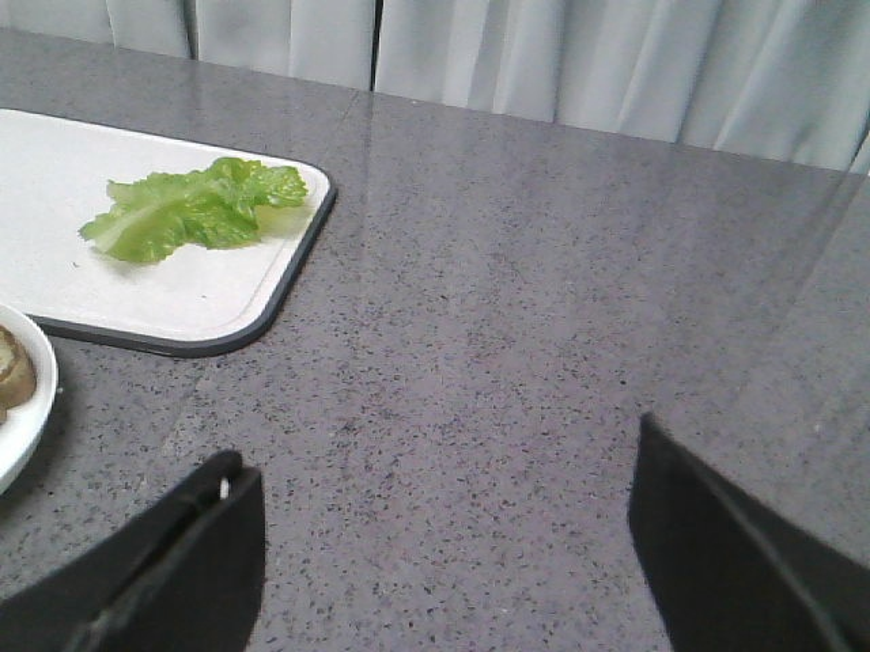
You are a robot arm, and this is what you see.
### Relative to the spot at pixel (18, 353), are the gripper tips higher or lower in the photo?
Lower.

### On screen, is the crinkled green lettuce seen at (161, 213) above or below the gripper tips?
Above.

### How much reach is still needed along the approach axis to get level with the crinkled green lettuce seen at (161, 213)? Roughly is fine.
33cm.

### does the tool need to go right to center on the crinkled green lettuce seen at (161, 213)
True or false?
False.

